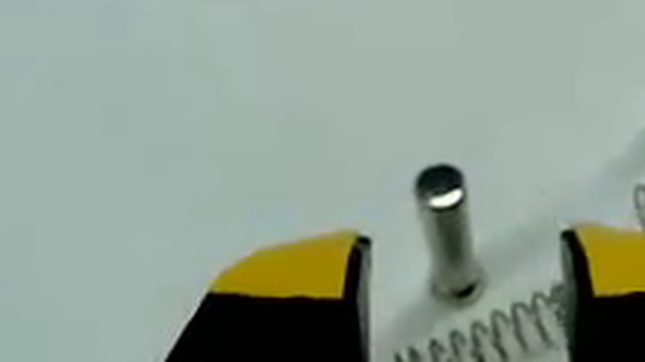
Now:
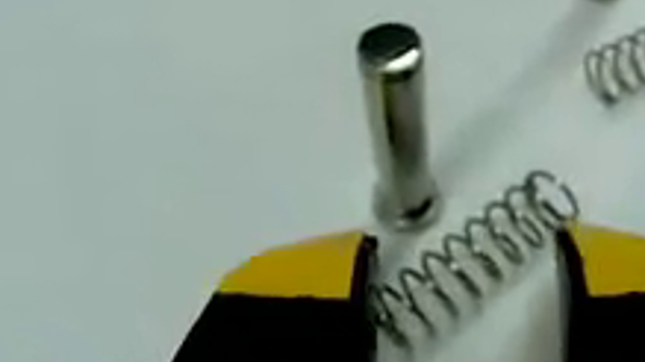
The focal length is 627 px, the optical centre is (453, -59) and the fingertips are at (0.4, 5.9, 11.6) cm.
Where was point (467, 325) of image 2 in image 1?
out of view
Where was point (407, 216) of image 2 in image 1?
[453, 295]
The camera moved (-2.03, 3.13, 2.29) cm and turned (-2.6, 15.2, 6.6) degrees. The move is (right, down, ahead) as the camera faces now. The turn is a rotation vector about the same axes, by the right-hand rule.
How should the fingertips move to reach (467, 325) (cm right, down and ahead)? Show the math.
Match in image 1: out of view, so can't triangulate
Estimated depth ≈ 11.6 cm
Right of the camera ≈ 0.3 cm
Down from the camera ≈ 8.2 cm
Offset = (right, down, depth) - fingertips = (0.3, 8.2, 11.6) - (0.4, 5.9, 11.6) = (-0.1, 2.3, 0.0) cm
Would the fingertips close on that exact spot? no
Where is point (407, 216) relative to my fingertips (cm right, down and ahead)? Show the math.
Match in image 1: (453, 295)
Lens distortion: too large to triangulate
Estimated depth ≈ 13.3 cm
Right of the camera ≈ -1.0 cm
Down from the camera ≈ 6.3 cm
Offset = (right, down, depth) - fingertips = (-1.0, 6.3, 13.3) - (0.4, 5.9, 11.6) = (-1.4, 0.4, 1.7) cm
Would the fingertips close on that exact spot? no
